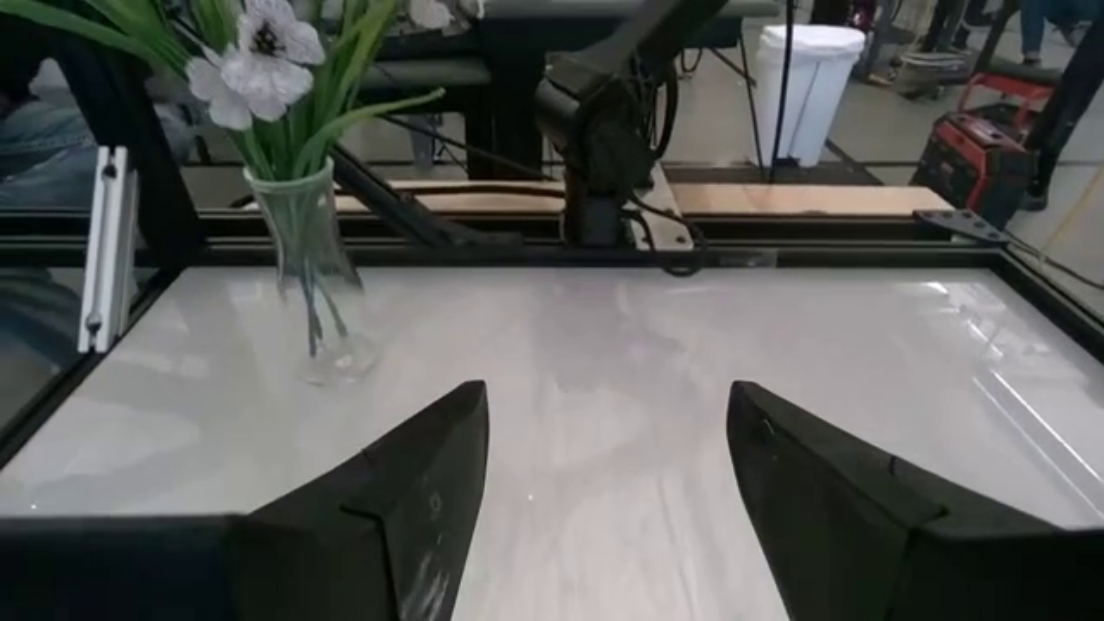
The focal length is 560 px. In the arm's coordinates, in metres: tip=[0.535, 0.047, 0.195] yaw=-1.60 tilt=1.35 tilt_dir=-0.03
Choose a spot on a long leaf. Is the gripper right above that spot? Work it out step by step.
Long leaf: at (335, 128)
Going straight down, the gripper lands: below the image
Offset right in the image ≈ -0.120 m
Offset up in the image ≈ 0.193 m
Image right, in the arm's axes = (cos(yaw), sin(yaw)) = (cos(-1.60), sin(-1.60)) = (-0.029, -1.000)
Image up, in the arm's axes = (-sin(yaw), cos(yaw)) = (1.000, -0.029)
Move = offset right × image right + offset up × image up = -0.120 × (-0.029, -1.000) + 0.193 × (1.000, -0.029) = (0.196, 0.114) m
New position = tip + move = (0.535, 0.047) + (0.196, 0.114) = (0.731, 0.161) m
Length of the move = √(0.196² + 0.114²) = 0.227 m
Lined up (within 0.02 m)? 0.227 ≥ 0.02, so no
